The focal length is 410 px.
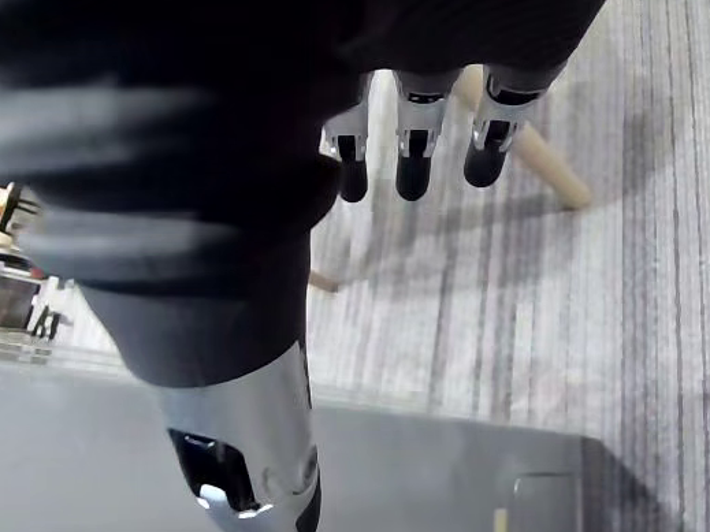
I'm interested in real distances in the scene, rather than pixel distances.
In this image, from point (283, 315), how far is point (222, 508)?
0.122 ft

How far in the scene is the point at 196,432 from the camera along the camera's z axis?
0.208 ft

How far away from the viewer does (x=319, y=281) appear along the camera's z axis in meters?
0.801

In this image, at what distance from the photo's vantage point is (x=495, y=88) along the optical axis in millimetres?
122

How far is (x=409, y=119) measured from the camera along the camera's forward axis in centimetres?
15.8

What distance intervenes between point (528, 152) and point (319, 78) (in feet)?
1.483

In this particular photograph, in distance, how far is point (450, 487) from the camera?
0.260 m

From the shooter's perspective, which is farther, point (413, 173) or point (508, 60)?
point (413, 173)

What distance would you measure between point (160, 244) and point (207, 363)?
19mm

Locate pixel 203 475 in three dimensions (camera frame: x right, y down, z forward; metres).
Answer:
(-0.025, 0.035, 0.067)

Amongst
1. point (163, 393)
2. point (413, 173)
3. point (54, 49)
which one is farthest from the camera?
point (413, 173)

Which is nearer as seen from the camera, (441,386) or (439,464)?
(439,464)

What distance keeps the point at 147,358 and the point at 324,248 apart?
0.763 m

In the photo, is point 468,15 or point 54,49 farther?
point 468,15

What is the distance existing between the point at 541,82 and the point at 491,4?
50 mm

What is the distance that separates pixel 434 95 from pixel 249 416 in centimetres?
11.6

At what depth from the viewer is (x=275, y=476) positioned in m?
0.069

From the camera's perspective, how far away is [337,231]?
2.631ft

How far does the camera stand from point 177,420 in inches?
2.48

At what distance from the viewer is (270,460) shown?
0.222ft

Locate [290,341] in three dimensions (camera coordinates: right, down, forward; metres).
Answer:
(-0.010, 0.012, 0.064)

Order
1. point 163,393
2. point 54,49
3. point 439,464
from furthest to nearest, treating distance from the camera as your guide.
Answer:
point 439,464
point 163,393
point 54,49

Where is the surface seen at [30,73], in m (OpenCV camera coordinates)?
(-0.031, -0.018, 0.041)
